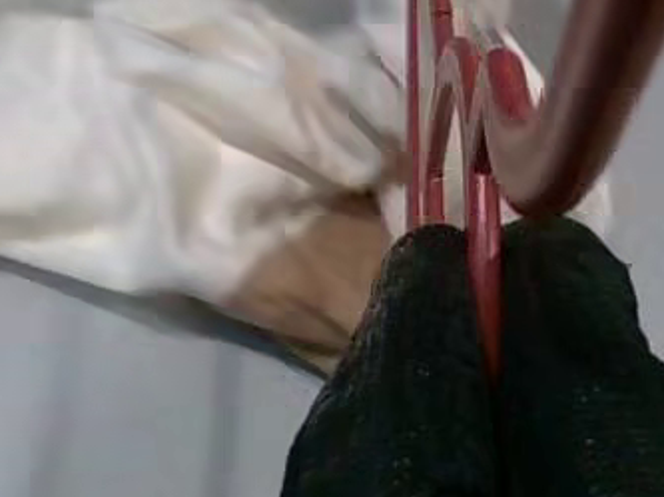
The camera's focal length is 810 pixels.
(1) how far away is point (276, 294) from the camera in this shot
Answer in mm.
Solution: 229 mm.
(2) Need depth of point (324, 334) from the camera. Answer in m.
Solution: 0.229 m.
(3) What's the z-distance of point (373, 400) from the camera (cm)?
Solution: 6.5 cm.
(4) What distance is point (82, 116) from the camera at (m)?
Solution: 0.242 m.
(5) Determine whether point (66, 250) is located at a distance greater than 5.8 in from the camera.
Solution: Yes.
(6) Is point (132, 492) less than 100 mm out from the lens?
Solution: No.
